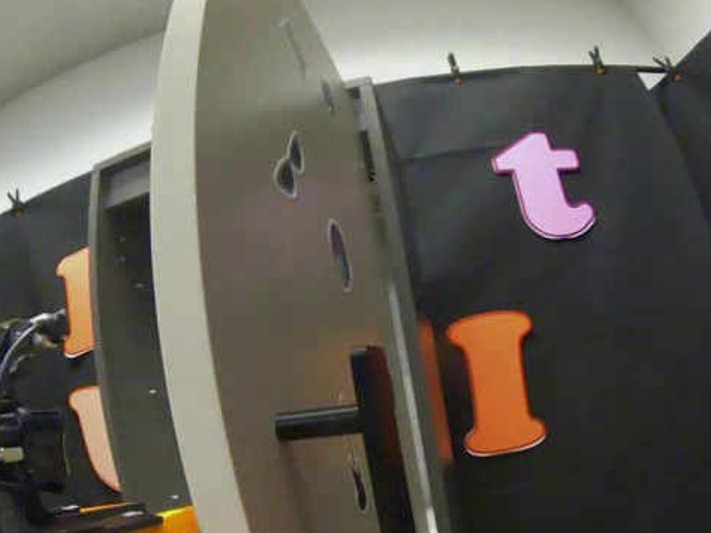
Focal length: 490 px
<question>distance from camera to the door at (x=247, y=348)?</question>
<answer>It's roughly 15.0 cm from the lens.</answer>
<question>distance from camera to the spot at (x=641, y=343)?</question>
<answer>It's roughly 90.6 cm from the lens.</answer>
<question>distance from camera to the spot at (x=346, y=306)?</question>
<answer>It's roughly 30.6 cm from the lens.</answer>
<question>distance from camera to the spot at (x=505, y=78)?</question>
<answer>It's roughly 120.3 cm from the lens.</answer>
